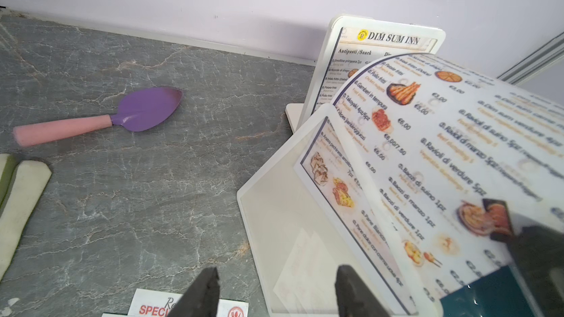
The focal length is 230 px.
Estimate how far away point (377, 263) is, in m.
0.17
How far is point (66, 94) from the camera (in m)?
0.36
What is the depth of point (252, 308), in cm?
30.1
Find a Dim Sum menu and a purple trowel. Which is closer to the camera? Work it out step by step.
Dim Sum menu: pixel (476, 155), depth ≈ 13.0 cm
Purple trowel: pixel (147, 107), depth ≈ 37.5 cm
Comparison: 13.0 < 37.5
Answer: Dim Sum menu
